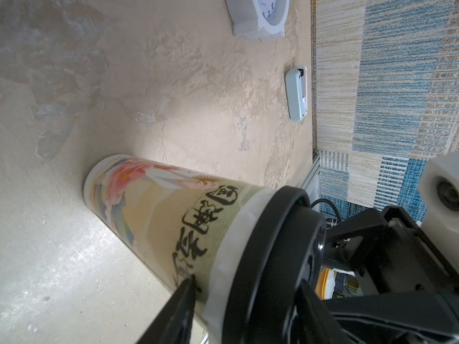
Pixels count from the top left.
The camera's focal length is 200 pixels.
Q1. alignment move for the lidded milk tea cup seen at (159, 219) in centimeters? Round it.
A1. 5 centimeters to the left, 2 centimeters up.

Q2. Suppose you drive the end effector forward by 5.3 centimeters. Would you still come up short of the lidded milk tea cup seen at (159, 219)? Return a boolean.
A2. False

